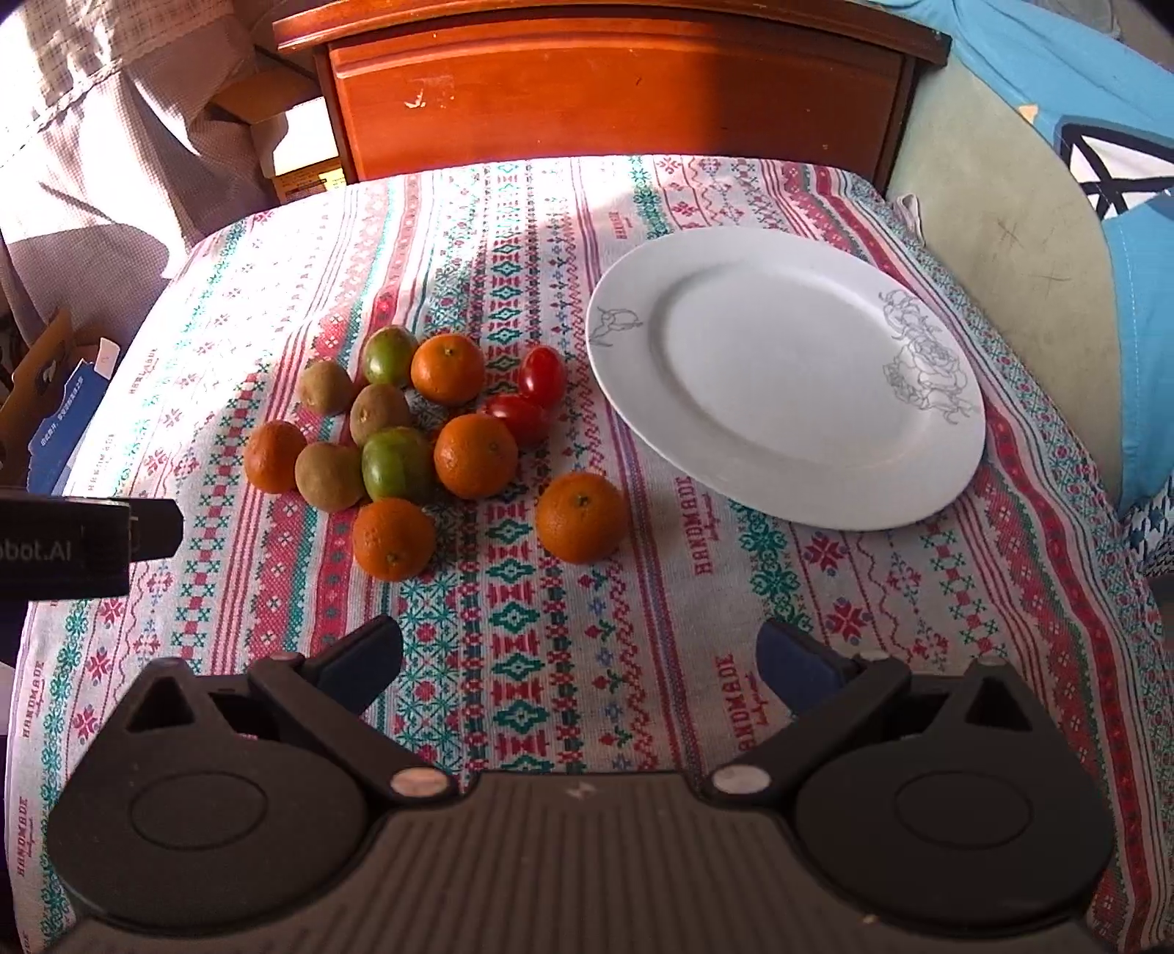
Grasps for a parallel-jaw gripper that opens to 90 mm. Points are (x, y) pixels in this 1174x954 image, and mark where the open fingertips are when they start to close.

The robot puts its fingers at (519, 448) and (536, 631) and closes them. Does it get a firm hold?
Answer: No

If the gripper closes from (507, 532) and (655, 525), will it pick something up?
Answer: Yes

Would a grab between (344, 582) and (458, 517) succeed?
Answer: Yes

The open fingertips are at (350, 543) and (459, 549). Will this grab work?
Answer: Yes

